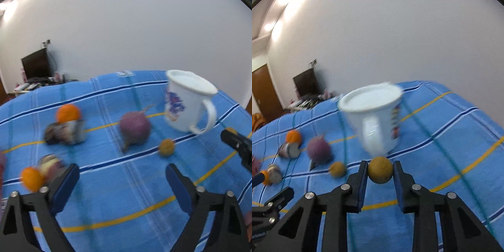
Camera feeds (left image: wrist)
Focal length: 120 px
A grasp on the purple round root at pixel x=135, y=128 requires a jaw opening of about 4.8 centimetres.
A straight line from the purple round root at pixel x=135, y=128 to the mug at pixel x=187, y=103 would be 9.5 centimetres long.
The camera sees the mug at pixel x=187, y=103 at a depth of 16.4 centimetres.
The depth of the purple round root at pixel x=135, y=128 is 16.2 centimetres.
